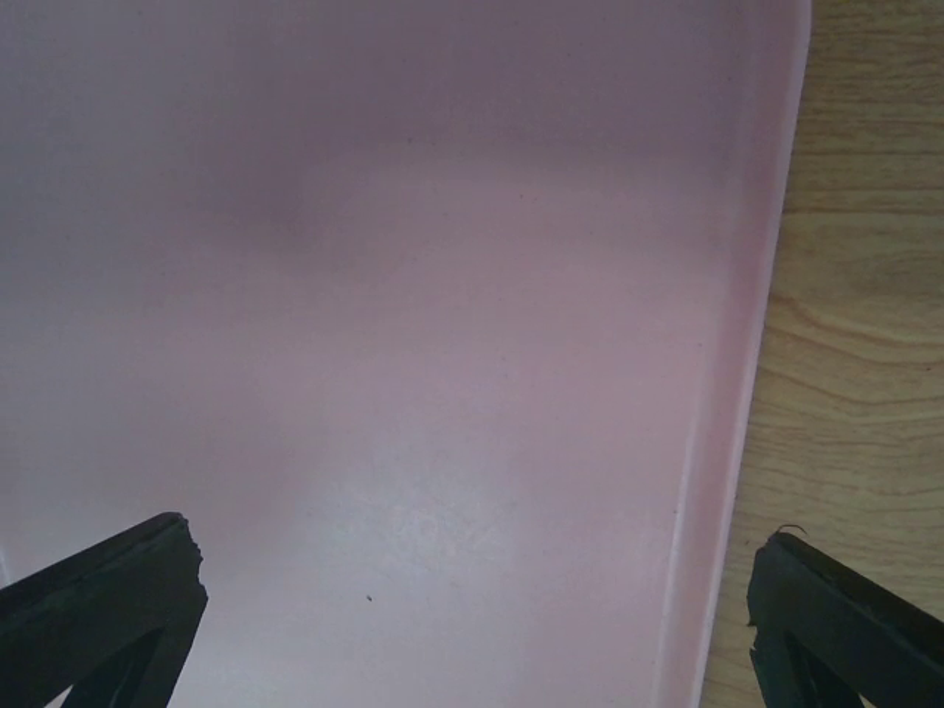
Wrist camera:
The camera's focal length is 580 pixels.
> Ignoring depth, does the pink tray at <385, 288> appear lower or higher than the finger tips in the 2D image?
Higher.
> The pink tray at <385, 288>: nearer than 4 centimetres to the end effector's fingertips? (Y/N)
N.
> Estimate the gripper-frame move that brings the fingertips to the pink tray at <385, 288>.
Left 2.4 centimetres; up 2.3 centimetres; forward 6.7 centimetres.
